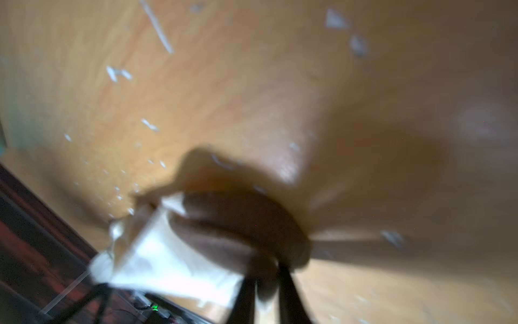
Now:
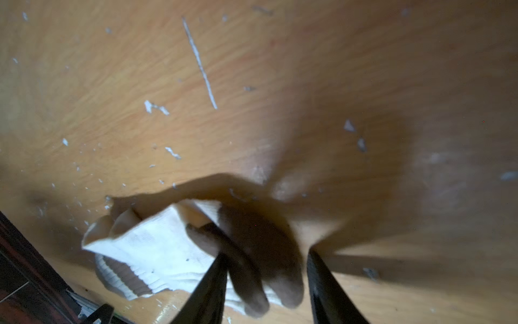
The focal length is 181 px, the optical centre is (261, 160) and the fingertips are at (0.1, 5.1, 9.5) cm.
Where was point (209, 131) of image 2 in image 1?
[173, 86]
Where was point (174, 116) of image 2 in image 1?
[137, 77]
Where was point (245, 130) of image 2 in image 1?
[208, 72]
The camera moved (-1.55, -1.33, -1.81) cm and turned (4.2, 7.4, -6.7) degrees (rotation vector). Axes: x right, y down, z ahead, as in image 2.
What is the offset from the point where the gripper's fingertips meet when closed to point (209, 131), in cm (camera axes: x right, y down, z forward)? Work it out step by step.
Match in image 1: (173, 86)
Lens distortion: small
Without the rotation = (173, 86) rotated by (-4.2, -7.4, 6.7) degrees = (154, 85)
Disparity in x = 154 - 209 = -55 px
Pixels from centre = 154 - 261 = -107 px
Depth = (focal length * move right - pixels from centre * move ahead) / disparity = (181 * (-1.55) - (-107) * (-1.81)) / (-55) = (-280.55 - 193.67) / (-55) = -474.22 / (-55) = 8.6 cm
Right of the camera = (x - centre x) * depth / focal length = (209 - 261) * 8.6 / 181 = -2.5 cm
Down from the camera = (y - centre y) * depth / focal length = (131 - 160) * 8.6 / 181 = -1.4 cm
From the fingertips = (right, down, depth) - fingertips = (-2.5, -1.4, 8.6) - (0.1, 5.1, 9.5) = (-2.6, -6.5, -0.9) cm
Would the fingertips close on that exact spot? no
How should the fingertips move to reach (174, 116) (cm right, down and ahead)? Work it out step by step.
Match in image 1: (137, 77)
Lens distortion: small
Without the rotation = (137, 77) rotated by (-4.2, -7.4, 6.7) degrees = (116, 69)
Disparity in x = 116 - 174 = -58 px
Pixels from centre = 116 - 261 = -145 px
Depth = (focal length * move right - pixels from centre * move ahead) / disparity = (181 * (-1.55) - (-145) * (-1.81)) / (-58) = (-280.55 - 262.45) / (-58) = -543 / (-58) = 9.4 cm
Right of the camera = (x - centre x) * depth / focal length = (174 - 261) * 9.4 / 181 = -4.5 cm
Down from the camera = (y - centre y) * depth / focal length = (116 - 160) * 9.4 / 181 = -2.3 cm
From the fingertips = (right, down, depth) - fingertips = (-4.5, -2.3, 9.4) - (0.1, 5.1, 9.5) = (-4.6, -7.4, -0.1) cm
Would the fingertips close on that exact spot? no
